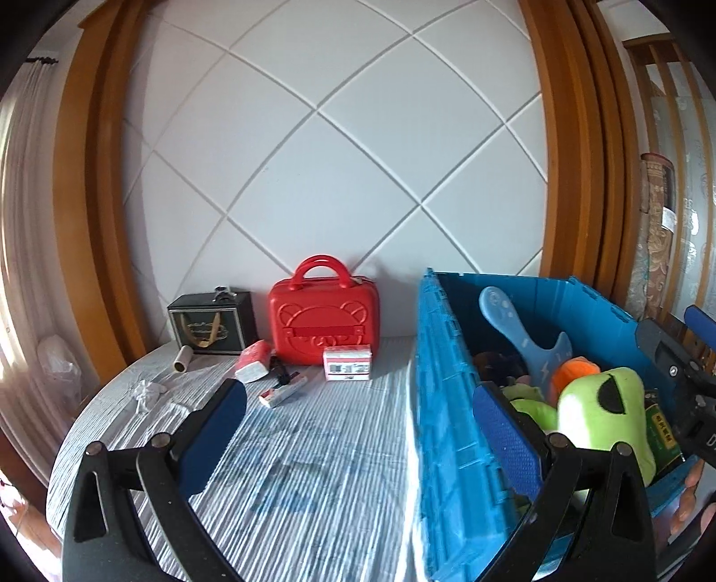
I'd like to know which is nearer the camera: the round table at 290,456 or the small flat pack at 282,391. The round table
What distance separates the red-white box at 348,363 from the round table at 290,456, in millimeters? Roughly is fine. Approx. 263 millimetres
What's the depth to pixel 388,402, in millimeters? Roughly is fine. Approx. 590 millimetres
Compute the depth of the red bear-face case at 324,314 in camera coordinates. Report lengths in millimeters. Roughly is fine. Approx. 652 millimetres
Compute the norm of the vector from the cardboard roll at 183,359 to the red bear-face case at 324,314. Report lengths in millimeters. Roughly is fine. Approx. 458 millimetres
what's the real distance pixel 262,511 to the tissue pack at 254,361
Report lengths in millimeters. Roughly is fine. Approx. 380 millimetres
What's the spatial distance between pixel 552,265 and the black gift bag at 210,324, in millimeters? Roughly is fine. Approx. 1047 millimetres
How far away from the viewer does the cardboard roll at 183,359 sit, in millimeters? Roughly is fine. Approx. 680 millimetres
